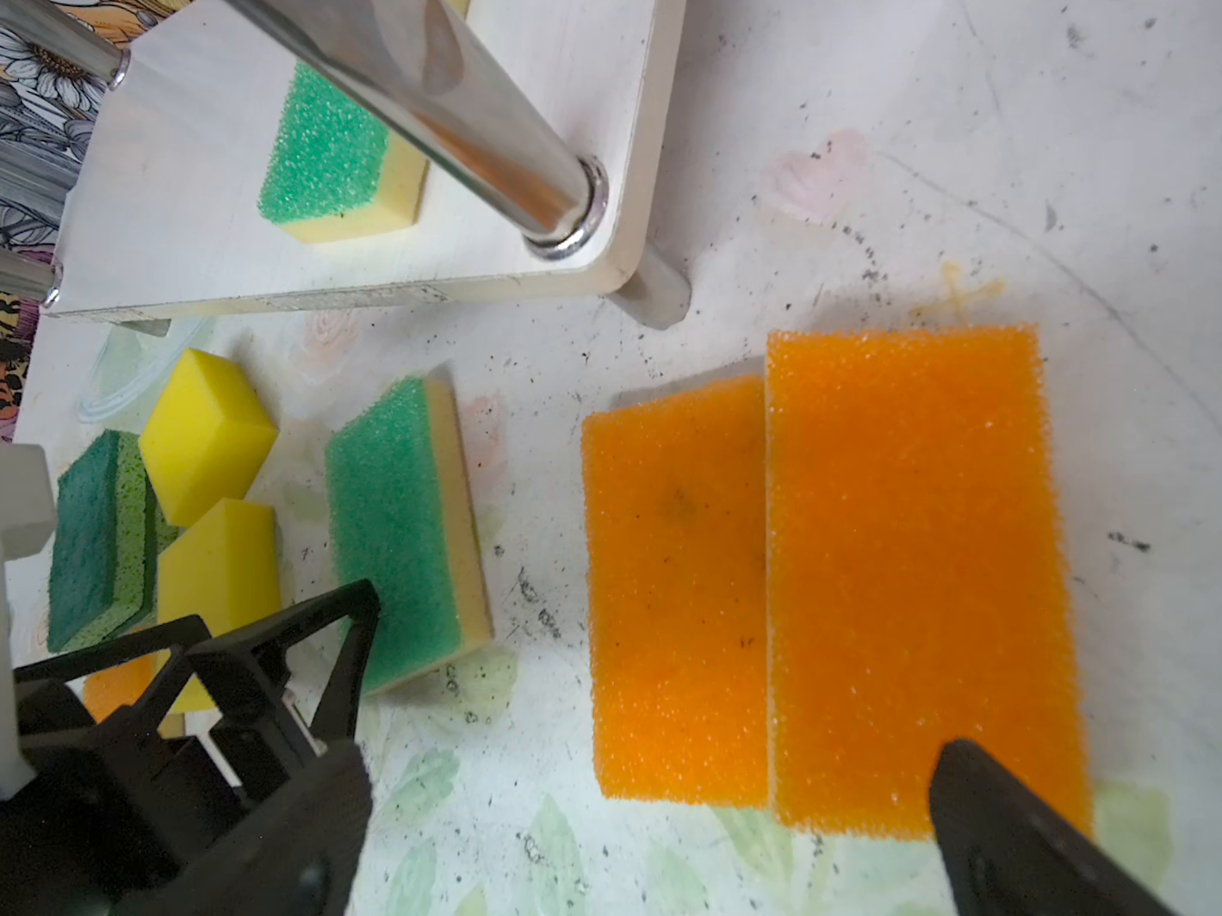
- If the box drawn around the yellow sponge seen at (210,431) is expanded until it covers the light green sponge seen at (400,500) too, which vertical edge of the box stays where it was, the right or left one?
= left
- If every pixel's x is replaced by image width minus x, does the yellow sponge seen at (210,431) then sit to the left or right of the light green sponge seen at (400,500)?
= right
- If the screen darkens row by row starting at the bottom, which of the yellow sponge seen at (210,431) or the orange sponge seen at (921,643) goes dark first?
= the orange sponge
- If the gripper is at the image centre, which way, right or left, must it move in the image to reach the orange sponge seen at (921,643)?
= right
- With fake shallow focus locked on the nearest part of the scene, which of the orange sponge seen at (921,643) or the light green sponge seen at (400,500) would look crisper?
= the orange sponge
